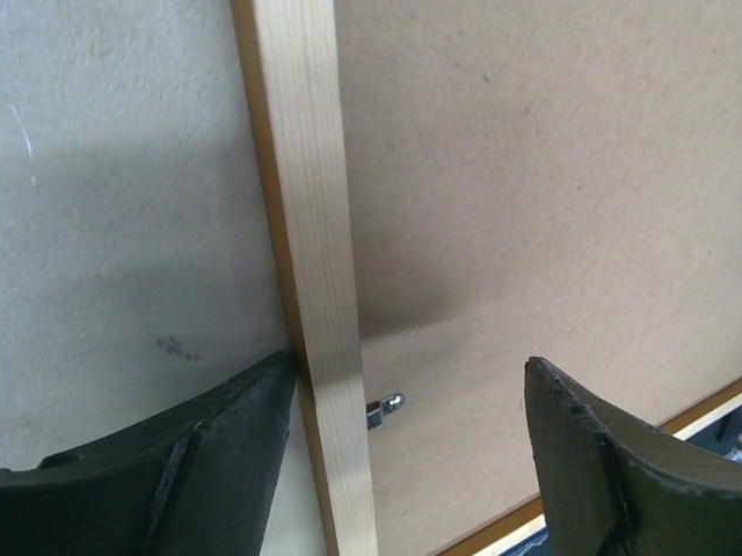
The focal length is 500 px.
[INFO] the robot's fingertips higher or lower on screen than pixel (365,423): higher
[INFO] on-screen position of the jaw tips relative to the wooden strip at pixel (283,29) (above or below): below
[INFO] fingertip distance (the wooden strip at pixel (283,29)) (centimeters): 9.3
